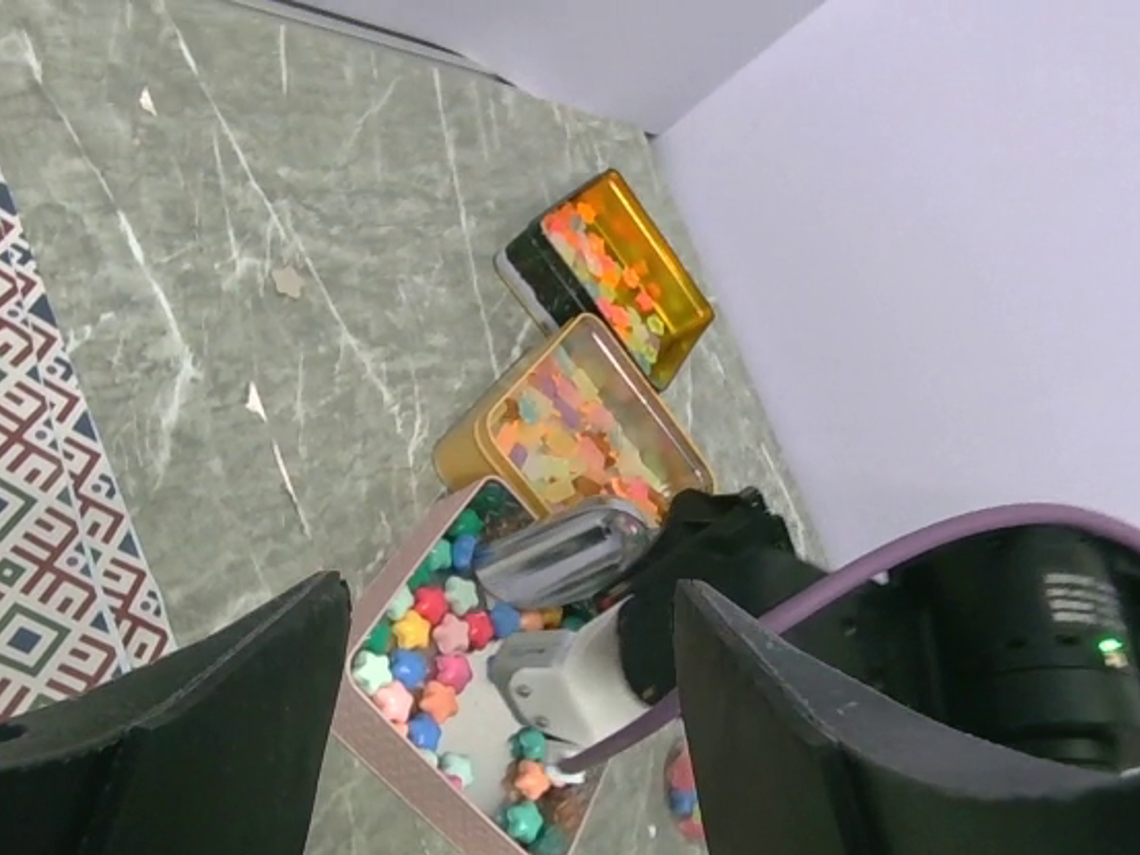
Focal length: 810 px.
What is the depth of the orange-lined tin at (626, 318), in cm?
70.6
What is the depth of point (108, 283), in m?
0.422
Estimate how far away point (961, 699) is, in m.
0.251
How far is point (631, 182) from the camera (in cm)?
86.4
